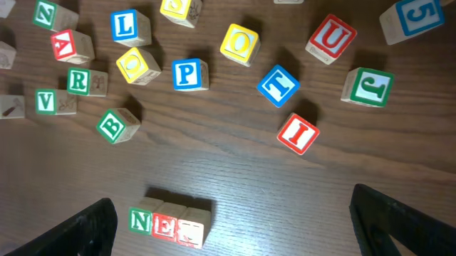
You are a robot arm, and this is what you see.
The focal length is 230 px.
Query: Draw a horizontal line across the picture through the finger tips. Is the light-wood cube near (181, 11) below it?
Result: no
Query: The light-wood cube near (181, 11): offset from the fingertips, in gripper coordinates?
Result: 4.6 centimetres to the left, 8.1 centimetres up and 18.5 centimetres forward
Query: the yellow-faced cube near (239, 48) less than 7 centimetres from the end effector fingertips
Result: no
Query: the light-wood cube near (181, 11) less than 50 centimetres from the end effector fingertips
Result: yes
